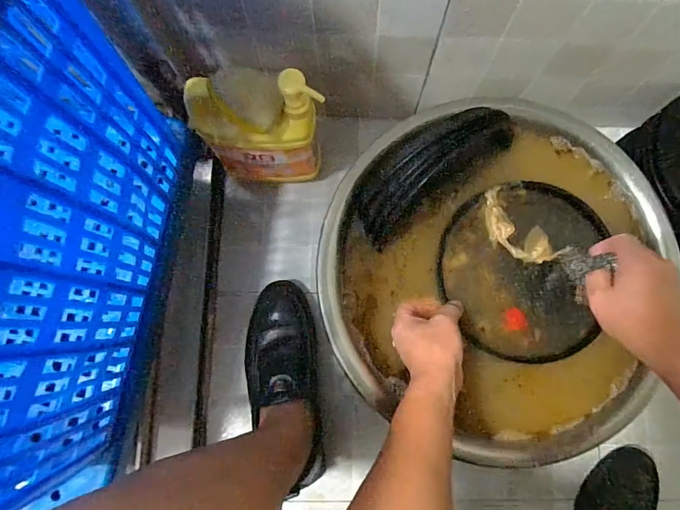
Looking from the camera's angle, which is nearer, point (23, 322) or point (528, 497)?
point (23, 322)

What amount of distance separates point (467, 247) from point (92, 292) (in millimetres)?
421

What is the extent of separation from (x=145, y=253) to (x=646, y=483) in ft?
2.397

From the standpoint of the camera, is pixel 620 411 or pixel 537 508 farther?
pixel 537 508

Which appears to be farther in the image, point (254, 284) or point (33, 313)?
point (254, 284)

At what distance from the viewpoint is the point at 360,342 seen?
0.525 metres

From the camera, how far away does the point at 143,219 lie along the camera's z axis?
42.7 cm

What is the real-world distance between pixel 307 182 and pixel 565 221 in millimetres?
385

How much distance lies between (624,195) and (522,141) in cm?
15.5

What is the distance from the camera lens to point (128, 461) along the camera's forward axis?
514 mm

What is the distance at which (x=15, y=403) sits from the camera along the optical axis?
289mm

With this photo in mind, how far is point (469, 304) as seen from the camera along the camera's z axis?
0.545m

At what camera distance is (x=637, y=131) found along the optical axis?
2.167ft

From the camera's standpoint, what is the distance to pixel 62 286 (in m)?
0.312

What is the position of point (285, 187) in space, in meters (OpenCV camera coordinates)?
(-0.086, -0.110, 0.697)

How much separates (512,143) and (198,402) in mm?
575

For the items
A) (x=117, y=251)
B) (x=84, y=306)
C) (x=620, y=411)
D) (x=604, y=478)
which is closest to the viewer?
(x=84, y=306)

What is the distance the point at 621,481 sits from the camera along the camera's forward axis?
0.587 m

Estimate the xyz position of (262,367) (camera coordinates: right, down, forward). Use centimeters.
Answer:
(-10.6, 15.7, 60.2)

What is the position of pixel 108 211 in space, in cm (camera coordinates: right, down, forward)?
(-18.6, -3.5, 35.5)

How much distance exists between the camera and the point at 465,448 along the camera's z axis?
1.690 feet

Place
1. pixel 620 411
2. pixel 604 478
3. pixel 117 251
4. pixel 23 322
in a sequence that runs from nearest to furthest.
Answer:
pixel 23 322 → pixel 117 251 → pixel 620 411 → pixel 604 478

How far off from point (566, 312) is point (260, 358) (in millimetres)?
417
